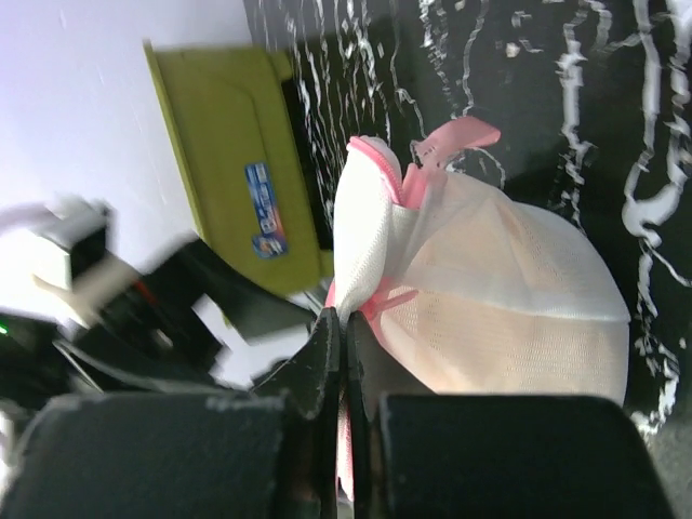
Prompt: Which one is closer to the lens, the point at (625, 163) or the point at (91, 350), in this image?
Response: point at (625, 163)

Prompt: What's the depth of the point at (435, 316) in this frame, in cm? Digits only.
Response: 17.3

Prompt: Can you tell me whether the point at (504, 440) or the point at (653, 53) is closer to the camera?
Response: point at (504, 440)

